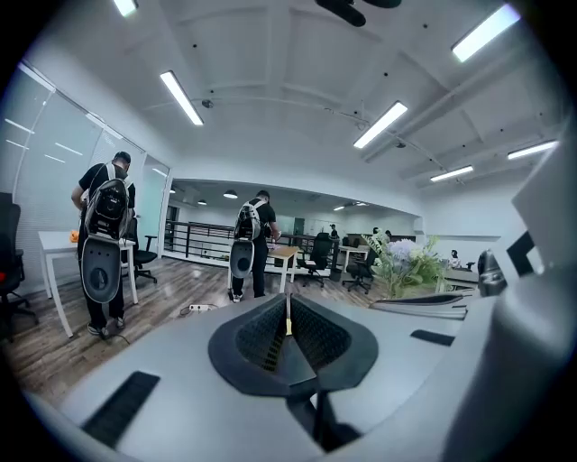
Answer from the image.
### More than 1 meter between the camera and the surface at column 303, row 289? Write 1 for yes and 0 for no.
1

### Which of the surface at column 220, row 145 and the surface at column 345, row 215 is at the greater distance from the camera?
That would be the surface at column 345, row 215.

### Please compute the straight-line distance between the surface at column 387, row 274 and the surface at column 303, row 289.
Approximately 2.35 meters.

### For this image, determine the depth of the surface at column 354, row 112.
It's roughly 2.10 meters from the lens.

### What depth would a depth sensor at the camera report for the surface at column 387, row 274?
0.25 meters or so.

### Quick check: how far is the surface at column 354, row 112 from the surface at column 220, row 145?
It's about 3.18 meters.

